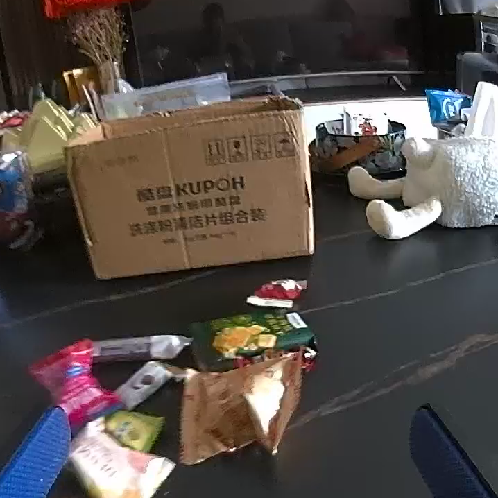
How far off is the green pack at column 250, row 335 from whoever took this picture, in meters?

Approximately 0.319 m

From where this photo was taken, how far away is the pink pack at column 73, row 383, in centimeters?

Approximately 28.4 cm

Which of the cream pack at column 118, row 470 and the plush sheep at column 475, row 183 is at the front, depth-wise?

The cream pack

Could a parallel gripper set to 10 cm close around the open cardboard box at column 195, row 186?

No

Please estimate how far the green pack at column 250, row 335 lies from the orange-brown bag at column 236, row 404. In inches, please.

Approximately 3.4 in

